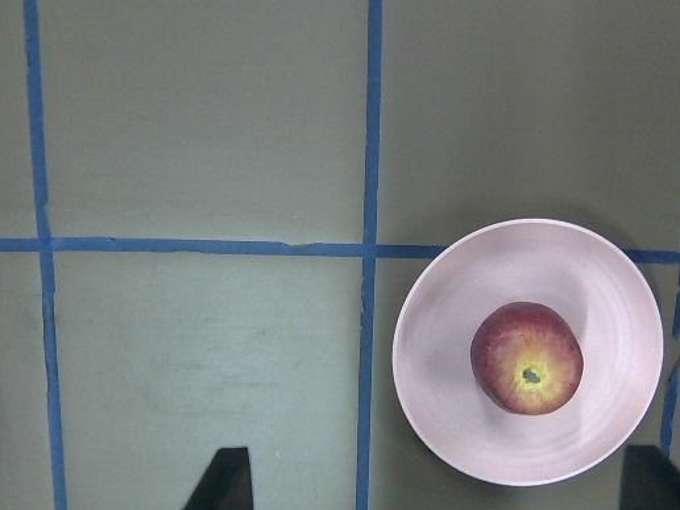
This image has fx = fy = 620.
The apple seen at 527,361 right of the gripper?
Yep.
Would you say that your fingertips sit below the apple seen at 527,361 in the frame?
Yep.
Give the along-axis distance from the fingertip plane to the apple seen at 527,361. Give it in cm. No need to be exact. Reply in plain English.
The axial distance from the jaws to the apple seen at 527,361 is 24 centimetres.
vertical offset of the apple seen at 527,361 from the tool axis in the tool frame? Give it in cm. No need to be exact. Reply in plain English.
The gripper's vertical error to the apple seen at 527,361, expressed in its own frame, is 4 centimetres down.
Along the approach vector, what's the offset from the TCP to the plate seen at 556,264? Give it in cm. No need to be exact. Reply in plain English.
The approach depth from the fingertips to the plate seen at 556,264 is about 30 centimetres.
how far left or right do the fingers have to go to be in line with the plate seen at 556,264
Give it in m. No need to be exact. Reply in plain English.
The left-right offset of the plate seen at 556,264 with respect to the end effector is 0.10 metres right.
